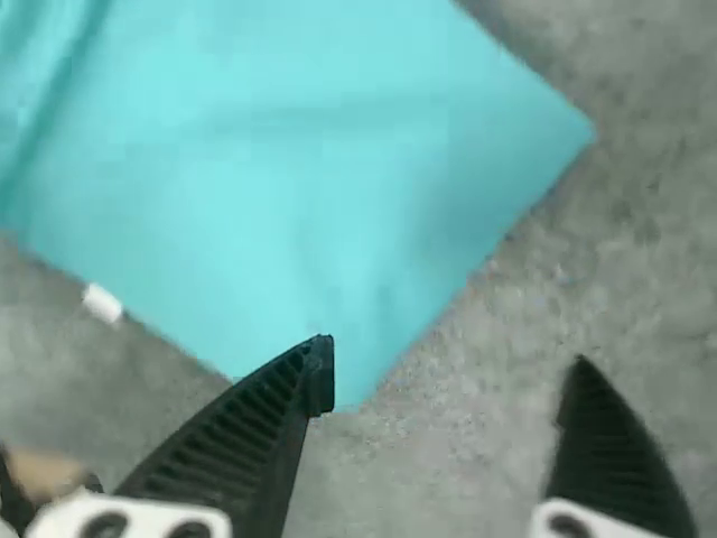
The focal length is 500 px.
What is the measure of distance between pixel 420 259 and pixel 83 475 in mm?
186

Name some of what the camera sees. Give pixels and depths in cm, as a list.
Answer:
- teal shirt (280, 167): 17.9 cm

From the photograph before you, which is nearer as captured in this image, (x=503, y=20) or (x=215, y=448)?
(x=215, y=448)

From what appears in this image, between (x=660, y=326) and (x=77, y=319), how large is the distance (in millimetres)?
232

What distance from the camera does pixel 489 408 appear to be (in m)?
0.22

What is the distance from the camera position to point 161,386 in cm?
21.6

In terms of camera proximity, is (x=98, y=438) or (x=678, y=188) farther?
(x=98, y=438)

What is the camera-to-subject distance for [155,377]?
214 millimetres

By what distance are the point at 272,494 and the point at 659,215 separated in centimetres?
16.4

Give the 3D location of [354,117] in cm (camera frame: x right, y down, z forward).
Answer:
(-0.5, -5.2, 17.2)

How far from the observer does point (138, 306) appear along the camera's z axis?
0.661 feet

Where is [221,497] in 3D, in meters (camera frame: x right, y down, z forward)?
(-0.023, 0.036, 0.080)

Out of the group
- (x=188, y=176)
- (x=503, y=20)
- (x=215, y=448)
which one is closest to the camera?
(x=215, y=448)

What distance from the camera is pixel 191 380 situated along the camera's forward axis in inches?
8.44

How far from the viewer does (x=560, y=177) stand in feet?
0.58

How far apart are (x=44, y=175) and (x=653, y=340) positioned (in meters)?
0.24

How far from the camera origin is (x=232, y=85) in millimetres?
169

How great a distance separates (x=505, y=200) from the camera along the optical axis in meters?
0.18
